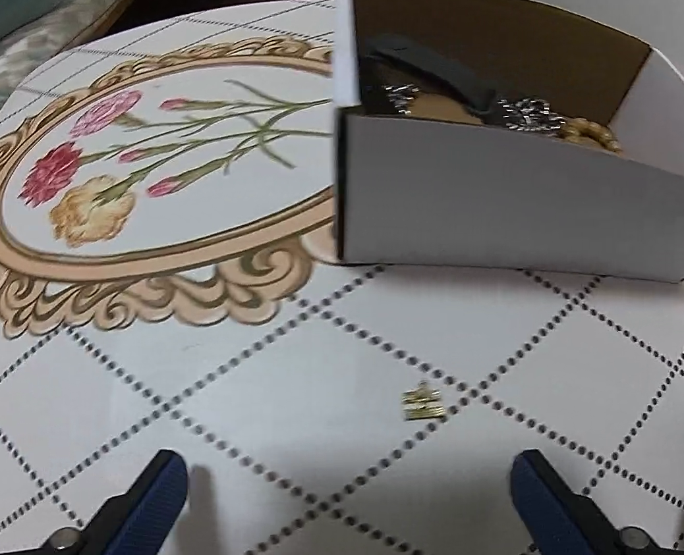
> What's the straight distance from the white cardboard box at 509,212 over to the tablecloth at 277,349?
~9.0 centimetres.
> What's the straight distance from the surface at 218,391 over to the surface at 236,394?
~0.7 centimetres.
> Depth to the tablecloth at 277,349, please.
~13.7 centimetres.
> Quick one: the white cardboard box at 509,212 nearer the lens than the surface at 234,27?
Yes.
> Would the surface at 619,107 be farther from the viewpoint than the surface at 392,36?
Yes.
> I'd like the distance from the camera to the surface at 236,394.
~12.9 centimetres.
